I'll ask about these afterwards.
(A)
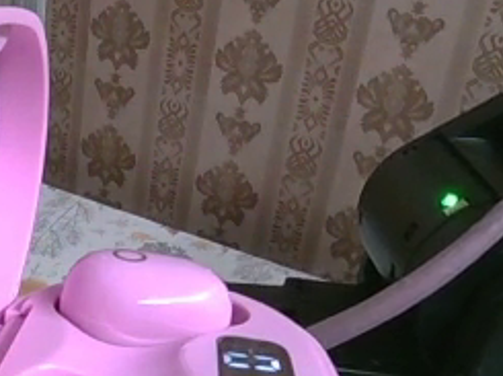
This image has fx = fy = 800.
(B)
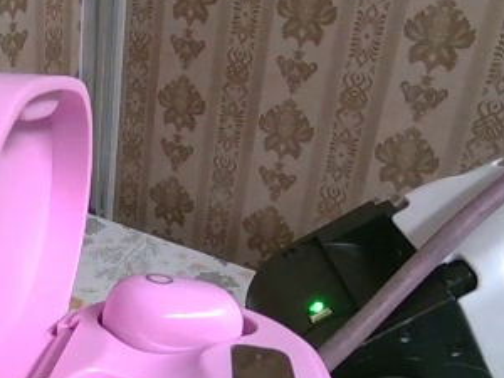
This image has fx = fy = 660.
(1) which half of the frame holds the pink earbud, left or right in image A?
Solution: Left
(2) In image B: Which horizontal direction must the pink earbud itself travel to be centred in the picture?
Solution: Right
